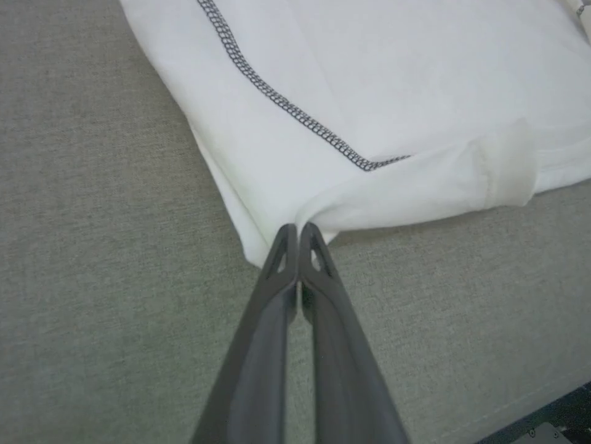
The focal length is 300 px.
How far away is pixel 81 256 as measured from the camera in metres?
0.131

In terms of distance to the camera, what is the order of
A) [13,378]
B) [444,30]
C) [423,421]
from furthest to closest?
1. [444,30]
2. [423,421]
3. [13,378]

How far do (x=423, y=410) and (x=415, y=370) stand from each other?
0.80 inches

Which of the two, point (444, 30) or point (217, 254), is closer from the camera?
point (217, 254)

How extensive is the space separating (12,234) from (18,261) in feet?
0.043

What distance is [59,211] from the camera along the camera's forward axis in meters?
0.133

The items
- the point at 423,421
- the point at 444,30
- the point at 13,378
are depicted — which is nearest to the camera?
the point at 13,378

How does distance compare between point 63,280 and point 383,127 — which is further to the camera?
point 383,127

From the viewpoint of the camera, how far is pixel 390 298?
0.557 ft

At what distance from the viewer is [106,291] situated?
0.130 m

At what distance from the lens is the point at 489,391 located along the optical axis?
0.176 meters

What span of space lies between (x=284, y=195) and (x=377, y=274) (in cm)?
7.2

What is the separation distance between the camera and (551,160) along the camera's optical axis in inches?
8.43

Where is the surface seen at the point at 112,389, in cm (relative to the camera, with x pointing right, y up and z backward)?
(-7.7, -7.0, -12.5)

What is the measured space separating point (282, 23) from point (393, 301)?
17.3 cm

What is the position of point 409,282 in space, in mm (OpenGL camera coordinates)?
(65, -34, -174)

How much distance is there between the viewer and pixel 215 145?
14.2cm

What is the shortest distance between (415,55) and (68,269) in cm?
23.1

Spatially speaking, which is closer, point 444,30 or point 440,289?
point 440,289

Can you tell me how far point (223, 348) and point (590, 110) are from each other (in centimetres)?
32.7

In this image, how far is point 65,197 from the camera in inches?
5.32

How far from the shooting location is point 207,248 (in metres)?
0.141

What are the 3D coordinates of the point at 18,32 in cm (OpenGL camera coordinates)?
(-15.6, 10.6, -15.5)
